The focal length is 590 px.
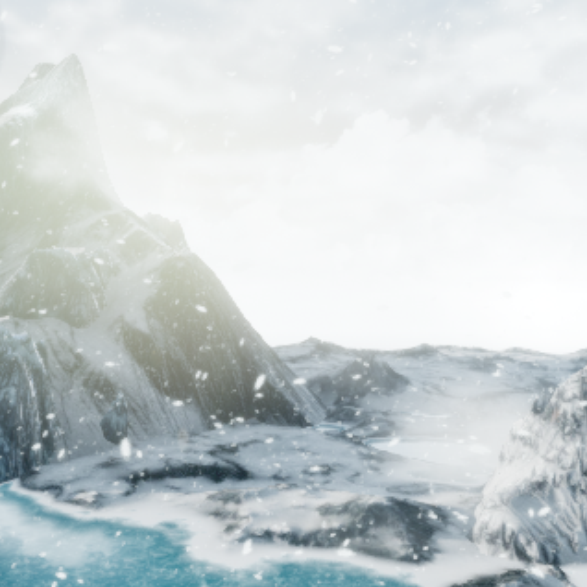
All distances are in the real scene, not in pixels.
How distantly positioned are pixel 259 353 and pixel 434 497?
19.7 meters

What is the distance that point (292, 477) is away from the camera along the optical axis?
937 inches

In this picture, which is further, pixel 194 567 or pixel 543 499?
pixel 543 499

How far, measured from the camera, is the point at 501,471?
2153 cm

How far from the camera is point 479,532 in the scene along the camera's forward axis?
57.6 ft

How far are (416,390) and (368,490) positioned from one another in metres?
25.0

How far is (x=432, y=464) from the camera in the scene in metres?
27.8

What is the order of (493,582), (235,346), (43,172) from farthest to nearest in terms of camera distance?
(43,172)
(235,346)
(493,582)

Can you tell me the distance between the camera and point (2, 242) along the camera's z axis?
1734 inches

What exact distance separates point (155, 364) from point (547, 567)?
73.9ft

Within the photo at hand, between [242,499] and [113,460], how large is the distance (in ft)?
22.9

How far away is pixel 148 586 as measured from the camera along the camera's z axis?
1507 centimetres

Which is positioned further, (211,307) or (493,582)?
(211,307)

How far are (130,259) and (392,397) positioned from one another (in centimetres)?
2181

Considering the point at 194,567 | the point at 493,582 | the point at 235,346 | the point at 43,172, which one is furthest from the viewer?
the point at 43,172

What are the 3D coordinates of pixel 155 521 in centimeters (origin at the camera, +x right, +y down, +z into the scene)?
(-429, 681, 1913)

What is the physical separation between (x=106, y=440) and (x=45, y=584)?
1329 centimetres

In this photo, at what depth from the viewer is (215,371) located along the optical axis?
117ft

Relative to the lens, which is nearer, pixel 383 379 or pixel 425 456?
pixel 425 456

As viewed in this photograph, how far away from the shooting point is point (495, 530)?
17031mm

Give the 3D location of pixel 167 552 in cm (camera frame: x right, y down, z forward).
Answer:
(-346, 679, 1690)

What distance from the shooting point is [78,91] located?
58825 millimetres

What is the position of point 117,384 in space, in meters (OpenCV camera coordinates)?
(-9.13, 4.51, 30.85)
